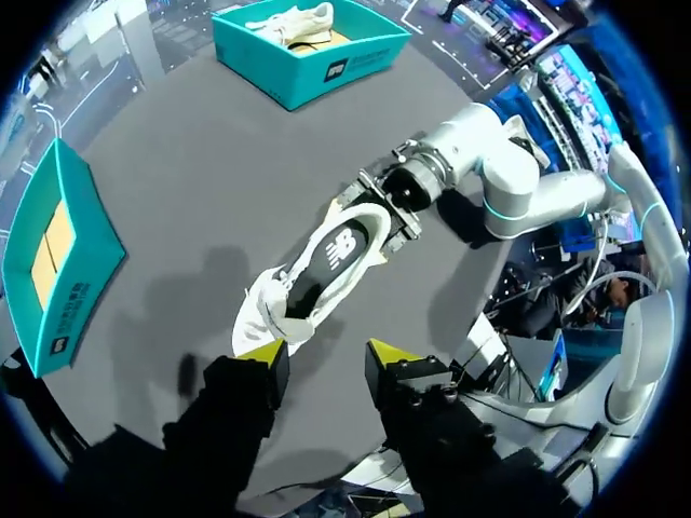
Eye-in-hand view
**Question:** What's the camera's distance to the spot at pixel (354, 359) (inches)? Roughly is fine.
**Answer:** 14

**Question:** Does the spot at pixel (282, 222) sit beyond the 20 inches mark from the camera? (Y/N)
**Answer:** N.

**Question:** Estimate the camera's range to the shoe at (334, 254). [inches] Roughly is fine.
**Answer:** 13

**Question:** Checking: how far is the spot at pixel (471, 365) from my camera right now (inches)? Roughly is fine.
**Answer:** 28

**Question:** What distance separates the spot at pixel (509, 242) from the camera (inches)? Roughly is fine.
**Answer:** 20

